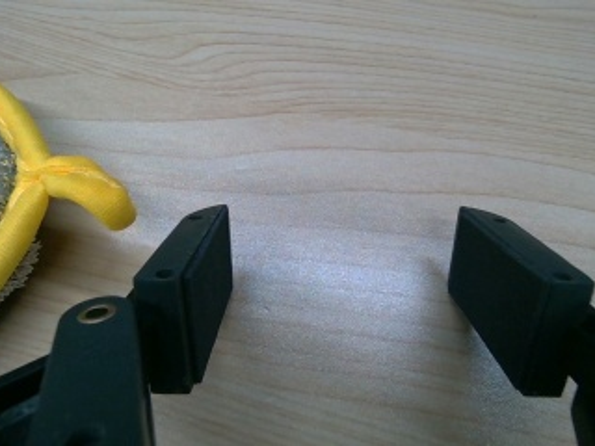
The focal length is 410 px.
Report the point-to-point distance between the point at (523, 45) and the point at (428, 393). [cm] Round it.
13 centimetres
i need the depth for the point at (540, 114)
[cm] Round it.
14 centimetres
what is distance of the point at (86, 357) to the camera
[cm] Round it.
5 centimetres
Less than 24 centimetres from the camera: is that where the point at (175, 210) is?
Yep
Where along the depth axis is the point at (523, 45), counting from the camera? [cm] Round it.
15 centimetres
